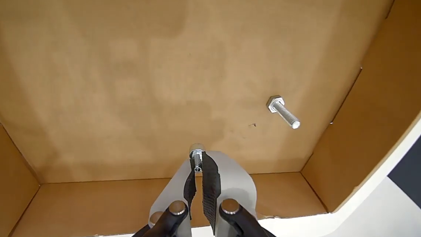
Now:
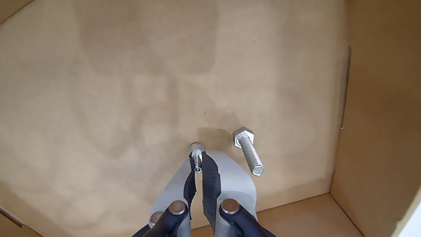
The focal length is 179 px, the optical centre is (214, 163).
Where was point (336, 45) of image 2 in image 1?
[354, 65]
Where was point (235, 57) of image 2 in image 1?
[302, 42]
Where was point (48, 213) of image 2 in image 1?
[46, 116]
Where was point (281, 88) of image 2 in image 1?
[314, 78]
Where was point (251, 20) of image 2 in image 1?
[323, 23]
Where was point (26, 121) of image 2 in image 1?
[101, 1]
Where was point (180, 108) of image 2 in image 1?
[247, 60]
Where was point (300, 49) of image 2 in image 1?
[336, 57]
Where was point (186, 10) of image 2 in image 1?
out of view
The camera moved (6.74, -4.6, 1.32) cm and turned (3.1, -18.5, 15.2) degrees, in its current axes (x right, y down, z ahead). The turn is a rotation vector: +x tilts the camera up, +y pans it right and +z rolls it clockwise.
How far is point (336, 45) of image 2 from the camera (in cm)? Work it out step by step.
In image 1: (354, 65)
Lens distortion: too large to triangulate
Depth: about 9.5 cm
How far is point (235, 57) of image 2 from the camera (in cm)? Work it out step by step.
In image 1: (302, 42)
Lens distortion: too large to triangulate
Depth: about 9.6 cm
